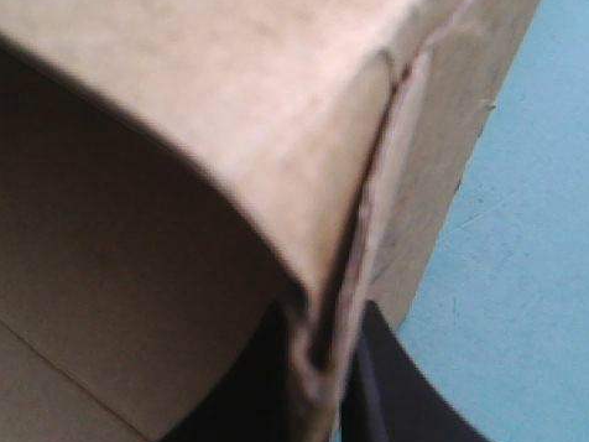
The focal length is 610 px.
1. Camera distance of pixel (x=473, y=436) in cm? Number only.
7.6
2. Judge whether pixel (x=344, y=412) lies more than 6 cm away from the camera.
yep
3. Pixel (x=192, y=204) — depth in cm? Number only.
27.4
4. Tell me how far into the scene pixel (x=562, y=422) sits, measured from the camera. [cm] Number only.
23.4
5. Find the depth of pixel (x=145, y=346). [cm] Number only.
24.3
